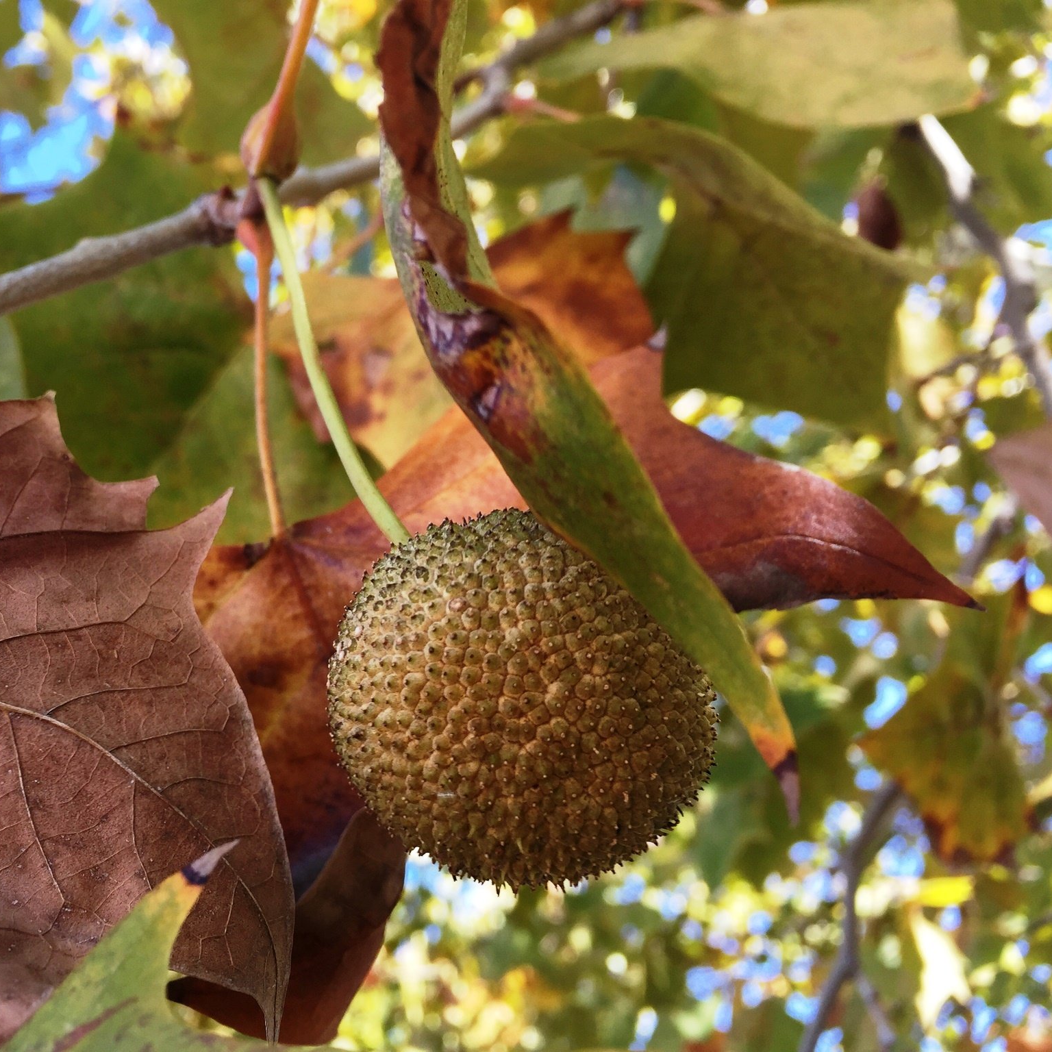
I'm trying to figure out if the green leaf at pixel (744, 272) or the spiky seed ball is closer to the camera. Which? the spiky seed ball
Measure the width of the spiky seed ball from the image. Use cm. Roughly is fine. 3 cm
